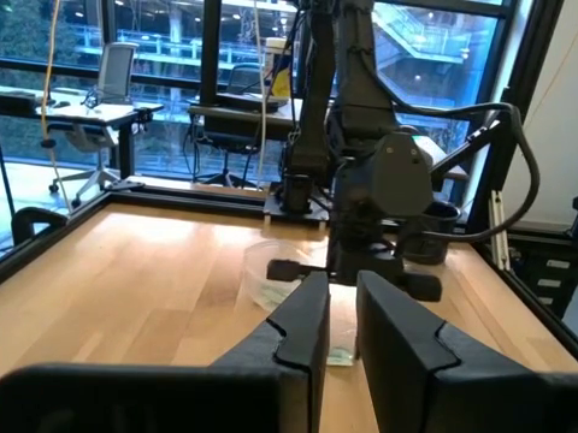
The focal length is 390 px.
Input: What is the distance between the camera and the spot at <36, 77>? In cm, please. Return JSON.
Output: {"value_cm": 292.1}
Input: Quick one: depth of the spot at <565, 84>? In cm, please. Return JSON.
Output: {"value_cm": 274.6}
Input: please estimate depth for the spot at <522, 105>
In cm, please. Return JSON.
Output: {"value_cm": 67.7}
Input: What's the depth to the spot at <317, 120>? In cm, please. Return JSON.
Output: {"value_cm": 66.8}
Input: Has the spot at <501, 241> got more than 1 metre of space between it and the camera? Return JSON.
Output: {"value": false}
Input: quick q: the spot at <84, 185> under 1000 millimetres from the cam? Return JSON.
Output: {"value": false}
